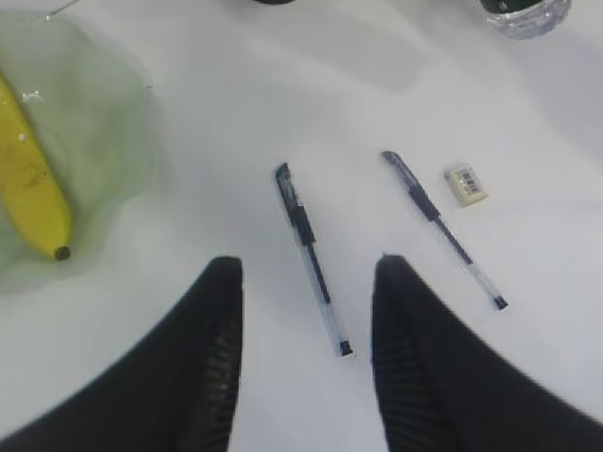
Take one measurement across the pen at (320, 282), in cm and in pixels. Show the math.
Actual size ≈ 14.8 cm
Endpoints: (280, 166), (346, 355)
Apparent size = √((346 - 280)² + (355 - 166)²) = 200 px
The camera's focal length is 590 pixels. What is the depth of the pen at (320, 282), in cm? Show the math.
Distance from the camera = focal length · actual size / apparent size = 590 · 14.8 / 200 = 43.7 cm
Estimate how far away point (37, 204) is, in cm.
38.8
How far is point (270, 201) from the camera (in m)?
0.463
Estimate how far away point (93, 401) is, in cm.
7.1
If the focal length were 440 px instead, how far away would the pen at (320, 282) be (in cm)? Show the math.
Distance from the camera = focal length · actual size / apparent size = 440 · 14.8 / 200 = 32.6 cm
